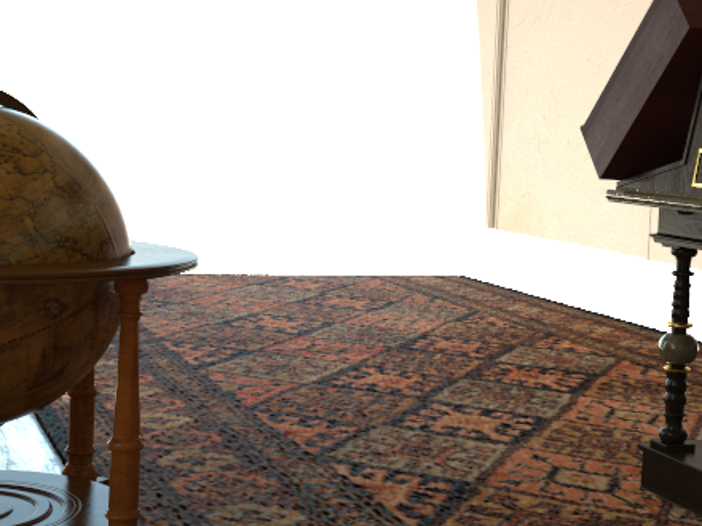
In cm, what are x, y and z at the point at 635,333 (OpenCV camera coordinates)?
(202, 51, 993)

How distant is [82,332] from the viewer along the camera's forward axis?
12.8 feet

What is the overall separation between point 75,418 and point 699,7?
2519 mm

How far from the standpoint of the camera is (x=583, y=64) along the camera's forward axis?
1865 centimetres

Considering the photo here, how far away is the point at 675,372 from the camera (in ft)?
17.5

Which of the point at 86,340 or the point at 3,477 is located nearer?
the point at 86,340

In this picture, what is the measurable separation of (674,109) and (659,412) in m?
2.37

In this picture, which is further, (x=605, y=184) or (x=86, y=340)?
(x=605, y=184)

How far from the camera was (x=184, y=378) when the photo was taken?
7579mm

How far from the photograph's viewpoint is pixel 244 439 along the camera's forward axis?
6153 mm

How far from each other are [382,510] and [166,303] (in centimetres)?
584

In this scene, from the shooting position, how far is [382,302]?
36.9 ft

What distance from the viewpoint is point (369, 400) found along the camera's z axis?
23.2 feet

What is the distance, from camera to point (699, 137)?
16.0 ft

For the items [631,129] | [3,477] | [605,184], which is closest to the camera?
[3,477]

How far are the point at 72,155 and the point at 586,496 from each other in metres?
2.43

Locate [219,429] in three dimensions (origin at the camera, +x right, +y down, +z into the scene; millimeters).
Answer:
(-568, 730, 6331)

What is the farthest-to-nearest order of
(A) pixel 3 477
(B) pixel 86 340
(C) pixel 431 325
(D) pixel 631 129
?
(C) pixel 431 325
(D) pixel 631 129
(A) pixel 3 477
(B) pixel 86 340

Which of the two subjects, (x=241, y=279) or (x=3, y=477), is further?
(x=241, y=279)

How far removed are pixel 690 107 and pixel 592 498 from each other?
1513 millimetres

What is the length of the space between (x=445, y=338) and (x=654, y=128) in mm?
4312

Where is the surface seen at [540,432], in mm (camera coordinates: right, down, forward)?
(867, 780, 6454)

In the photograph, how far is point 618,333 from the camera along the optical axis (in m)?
9.89
